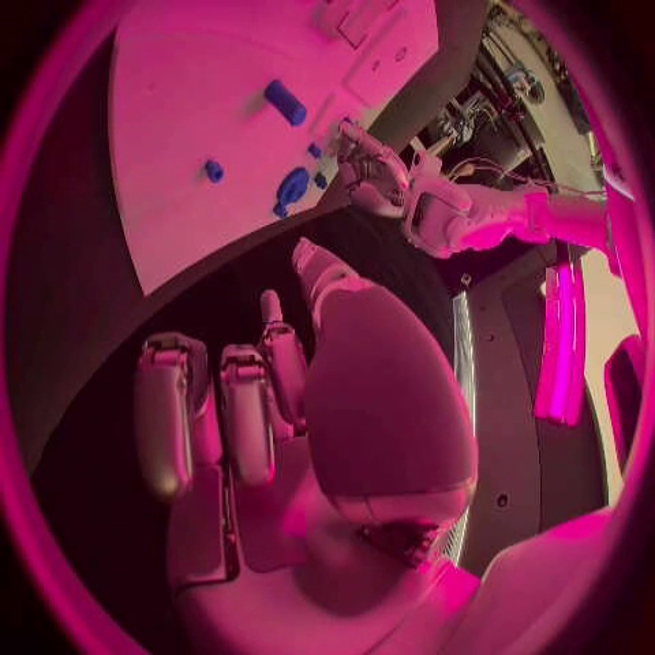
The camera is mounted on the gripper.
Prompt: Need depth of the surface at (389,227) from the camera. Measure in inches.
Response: approximately 62.0 in

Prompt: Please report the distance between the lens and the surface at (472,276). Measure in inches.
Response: approximately 76.2 in

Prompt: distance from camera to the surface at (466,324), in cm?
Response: approximately 179.0 cm

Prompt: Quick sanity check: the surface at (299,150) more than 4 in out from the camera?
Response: yep

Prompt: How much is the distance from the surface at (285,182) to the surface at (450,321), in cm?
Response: approximately 229.1 cm

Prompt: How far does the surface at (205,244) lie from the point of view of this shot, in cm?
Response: approximately 20.4 cm

